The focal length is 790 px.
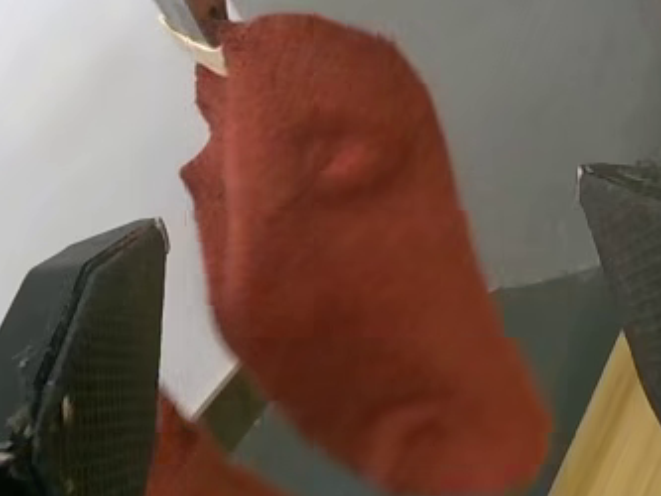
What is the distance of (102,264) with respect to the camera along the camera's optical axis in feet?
0.278

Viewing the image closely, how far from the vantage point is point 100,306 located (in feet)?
0.263

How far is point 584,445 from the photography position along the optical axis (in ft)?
0.893

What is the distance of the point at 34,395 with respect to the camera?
67 millimetres

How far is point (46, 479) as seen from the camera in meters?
0.066

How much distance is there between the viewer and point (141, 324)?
0.096 meters

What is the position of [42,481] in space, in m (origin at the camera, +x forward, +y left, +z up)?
(0.065, 0.024, -0.019)

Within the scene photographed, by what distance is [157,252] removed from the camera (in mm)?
107

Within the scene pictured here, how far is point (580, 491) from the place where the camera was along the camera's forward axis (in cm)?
25.9

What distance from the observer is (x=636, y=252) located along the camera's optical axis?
9.1 cm
